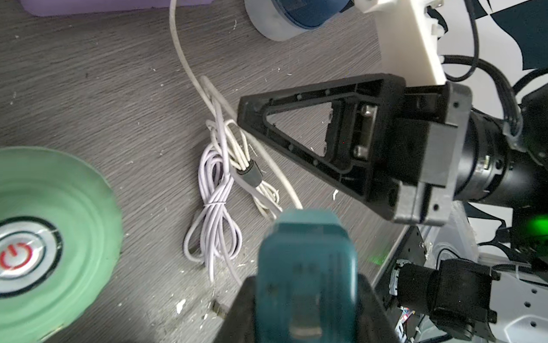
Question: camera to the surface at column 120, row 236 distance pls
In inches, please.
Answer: Roughly 6.4 in

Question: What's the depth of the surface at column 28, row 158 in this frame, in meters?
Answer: Roughly 0.141 m

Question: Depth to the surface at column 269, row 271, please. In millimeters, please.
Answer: Roughly 77 mm

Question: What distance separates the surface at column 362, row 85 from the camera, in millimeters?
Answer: Roughly 142 mm

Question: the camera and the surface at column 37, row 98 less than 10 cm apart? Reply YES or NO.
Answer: NO

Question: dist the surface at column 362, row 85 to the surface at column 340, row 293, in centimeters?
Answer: Roughly 10.0 cm

